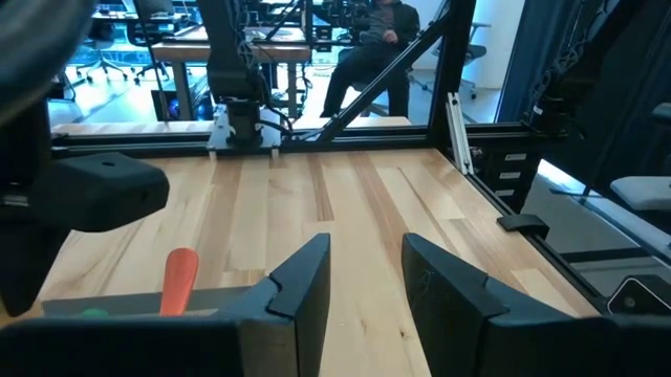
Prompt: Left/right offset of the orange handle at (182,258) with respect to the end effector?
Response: left: 4.2 in

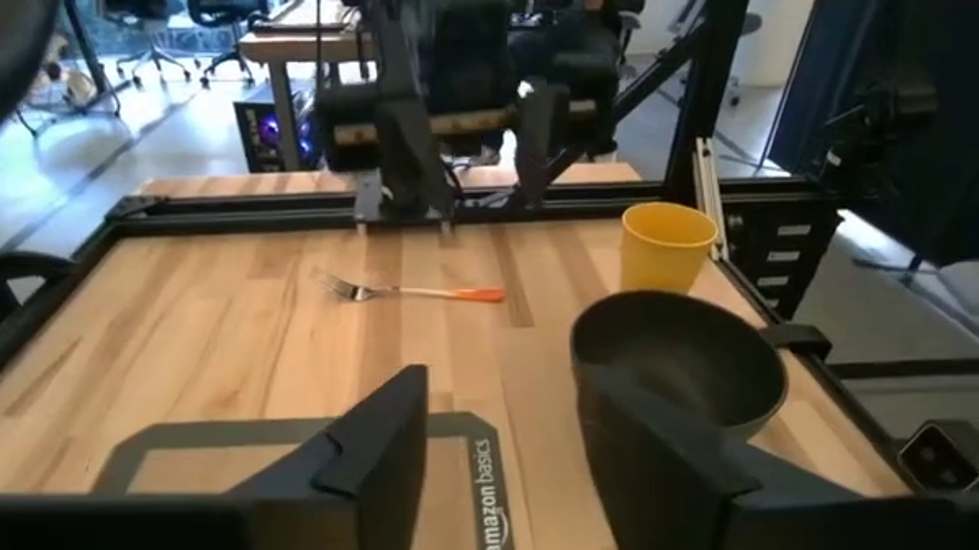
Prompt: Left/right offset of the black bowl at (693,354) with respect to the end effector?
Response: right: 7.2 in

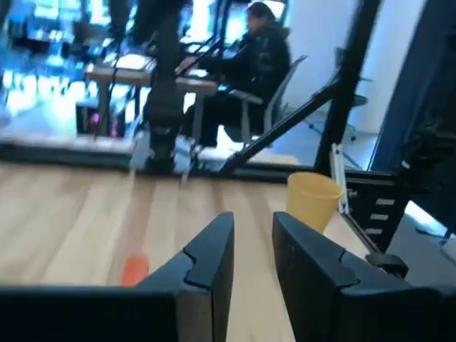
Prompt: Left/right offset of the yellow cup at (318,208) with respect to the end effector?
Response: right: 4.6 in

